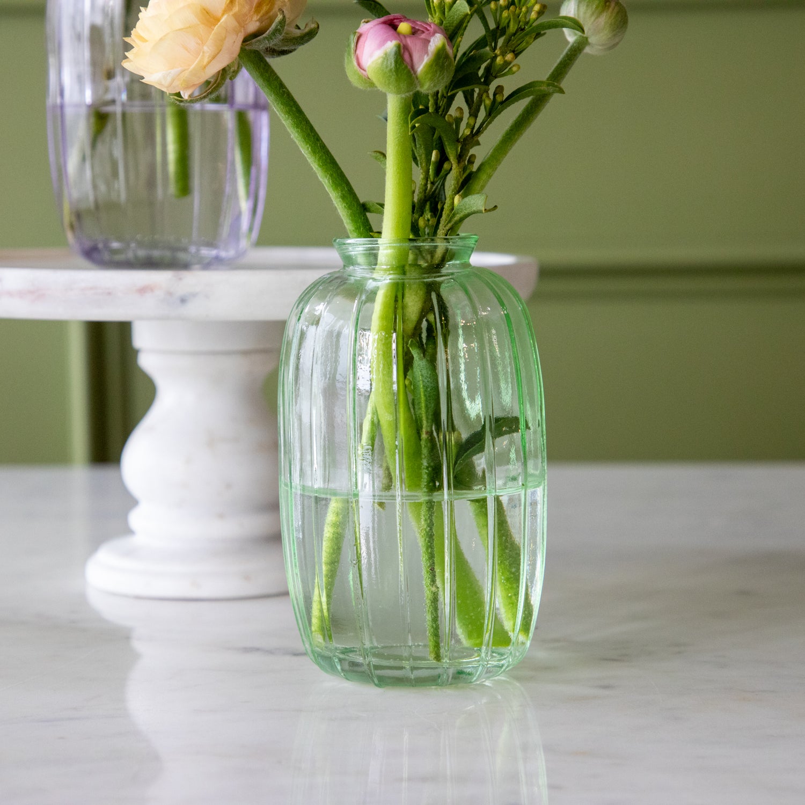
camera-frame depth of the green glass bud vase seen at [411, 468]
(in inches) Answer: 19.1 in
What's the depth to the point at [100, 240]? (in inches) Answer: 25.8 in
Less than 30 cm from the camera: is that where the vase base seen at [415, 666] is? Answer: No
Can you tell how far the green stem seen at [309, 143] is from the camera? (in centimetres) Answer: 49.6 cm
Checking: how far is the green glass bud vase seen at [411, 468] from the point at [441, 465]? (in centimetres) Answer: 0.8 cm
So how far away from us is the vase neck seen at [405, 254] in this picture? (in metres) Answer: 0.490 m
